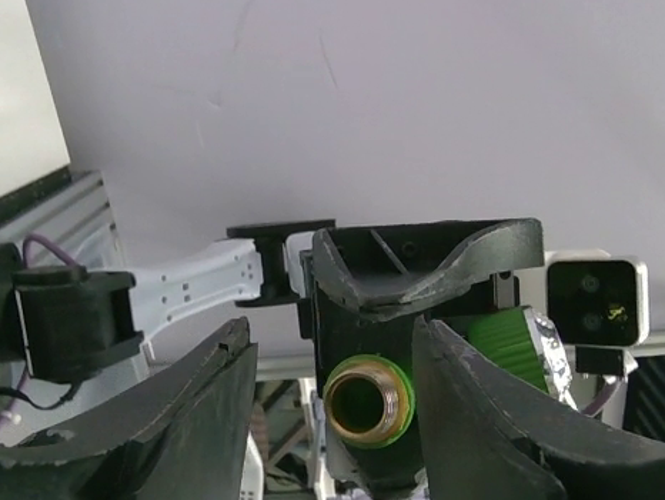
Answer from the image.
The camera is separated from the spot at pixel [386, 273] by 23cm.
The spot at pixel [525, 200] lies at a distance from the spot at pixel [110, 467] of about 70cm.
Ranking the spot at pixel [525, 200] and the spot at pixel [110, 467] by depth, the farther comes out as the spot at pixel [525, 200].
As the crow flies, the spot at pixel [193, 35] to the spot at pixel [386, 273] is 52cm.
